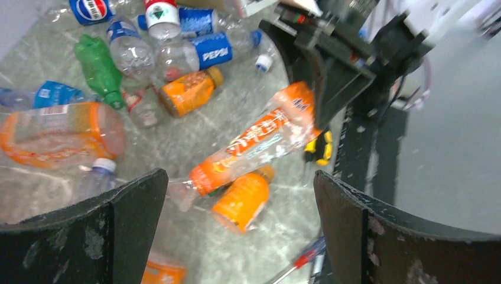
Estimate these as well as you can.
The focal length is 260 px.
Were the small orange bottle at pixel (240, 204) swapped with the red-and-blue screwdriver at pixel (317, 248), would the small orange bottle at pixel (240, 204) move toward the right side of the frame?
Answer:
yes
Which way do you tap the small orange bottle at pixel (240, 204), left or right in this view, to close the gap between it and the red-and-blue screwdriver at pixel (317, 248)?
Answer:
right
